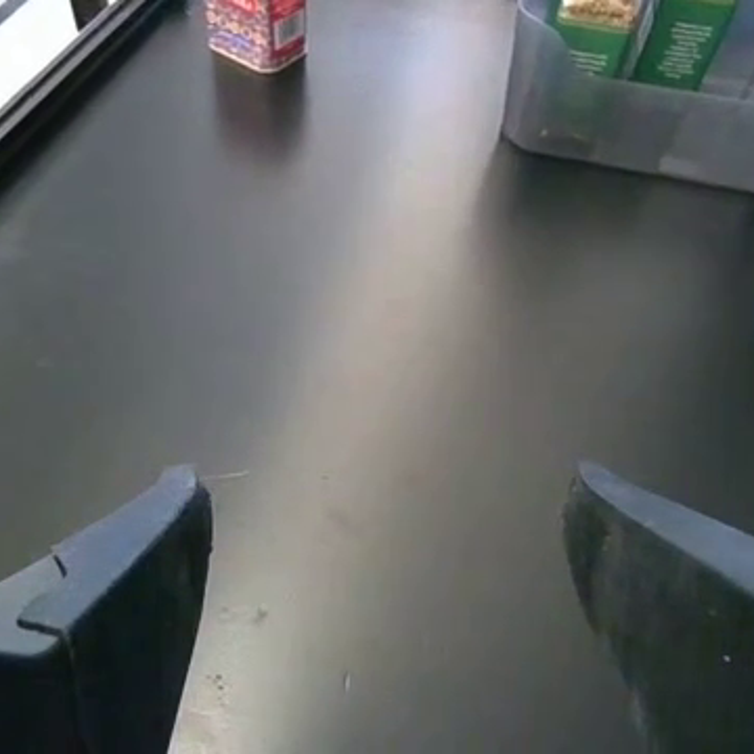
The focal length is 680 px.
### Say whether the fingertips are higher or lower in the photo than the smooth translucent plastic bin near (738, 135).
Lower

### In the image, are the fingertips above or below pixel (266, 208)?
Below

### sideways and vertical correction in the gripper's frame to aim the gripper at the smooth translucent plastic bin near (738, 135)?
Right: 22.6 centimetres, up: 5.9 centimetres

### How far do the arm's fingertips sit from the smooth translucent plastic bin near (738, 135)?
Roughly 39.2 centimetres

